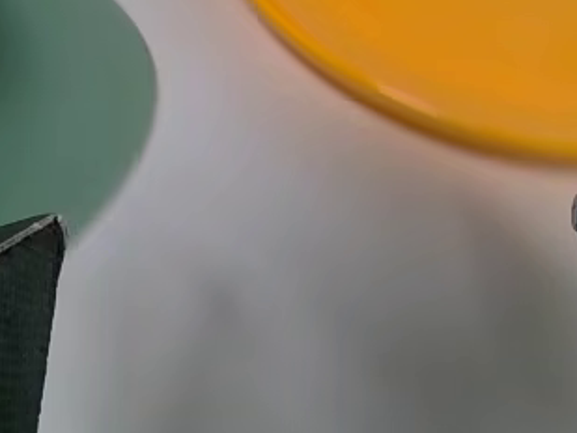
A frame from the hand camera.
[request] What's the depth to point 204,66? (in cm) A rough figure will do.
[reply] Depth: 21 cm.
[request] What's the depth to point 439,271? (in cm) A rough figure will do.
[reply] Depth: 18 cm.
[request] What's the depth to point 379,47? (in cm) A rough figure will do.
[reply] Depth: 22 cm.
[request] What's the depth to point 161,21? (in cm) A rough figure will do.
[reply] Depth: 22 cm.
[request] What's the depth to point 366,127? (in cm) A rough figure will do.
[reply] Depth: 20 cm.
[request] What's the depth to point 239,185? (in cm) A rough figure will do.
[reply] Depth: 19 cm.
